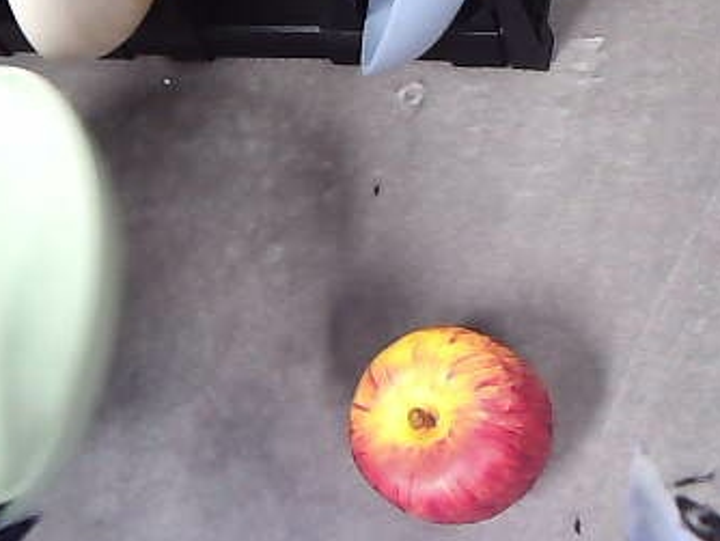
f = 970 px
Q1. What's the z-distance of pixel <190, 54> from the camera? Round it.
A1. Approx. 48 cm

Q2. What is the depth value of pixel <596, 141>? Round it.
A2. Approx. 40 cm

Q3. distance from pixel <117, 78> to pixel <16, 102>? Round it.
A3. Approx. 13 cm

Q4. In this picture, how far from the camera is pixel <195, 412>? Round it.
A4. Approx. 44 cm

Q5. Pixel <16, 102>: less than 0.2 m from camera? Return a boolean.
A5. False

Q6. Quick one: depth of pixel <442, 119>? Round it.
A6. Approx. 43 cm

